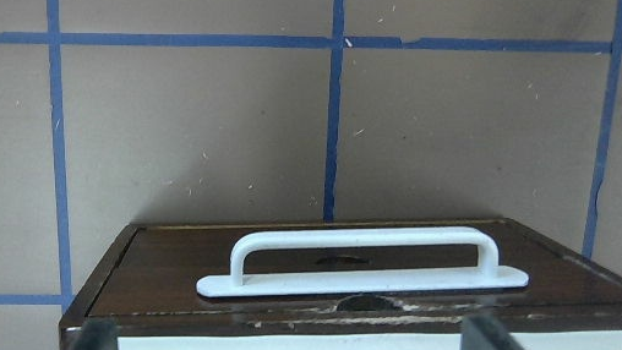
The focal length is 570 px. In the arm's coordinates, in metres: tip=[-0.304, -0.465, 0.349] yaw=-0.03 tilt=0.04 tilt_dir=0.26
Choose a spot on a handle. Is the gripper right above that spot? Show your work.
Handle: pixel (485, 275)
Where the gripper would land: (255, 152)
Gap right in the picture ≈ 0.138 m
Gap up in the picture ≈ -0.058 m
Picture right, in the arm's axes = (cos(yaw), sin(yaw)) = (cos(-0.03), sin(-0.03)) = (1.000, -0.030)
Picture up, in the arm's axes = (-sin(yaw), cos(yaw)) = (0.030, 1.000)
Move = gap right × picture right + gap up × picture up = 0.138 × (1.000, -0.030) + (-0.058) × (0.030, 1.000) = (0.136, -0.062) m
Goal = tip + move = (-0.304, -0.465) + (0.136, -0.062) = (-0.168, -0.527) m
Distance to move = √(0.136² + (-0.062)²) = 0.149 m
Lined up (within 0.02 m)? 0.149 ≥ 0.02, so no
